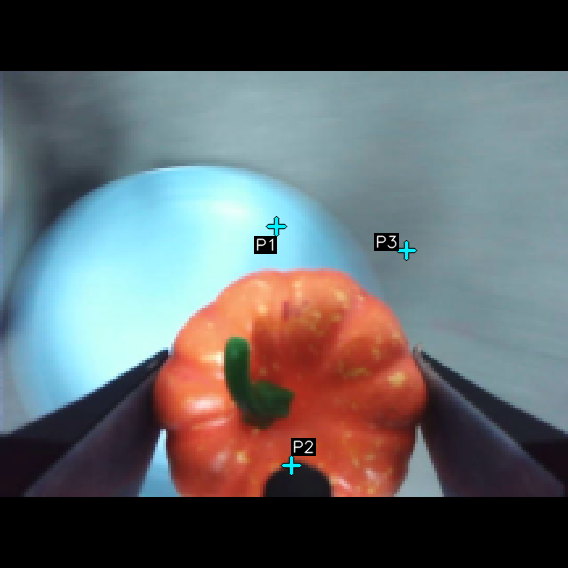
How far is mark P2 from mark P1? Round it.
Looks like 20 cm.
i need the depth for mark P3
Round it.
Looks like 29 cm.
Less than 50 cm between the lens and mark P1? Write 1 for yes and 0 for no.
1
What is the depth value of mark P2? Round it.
Roughly 8 cm from the viewpoint.
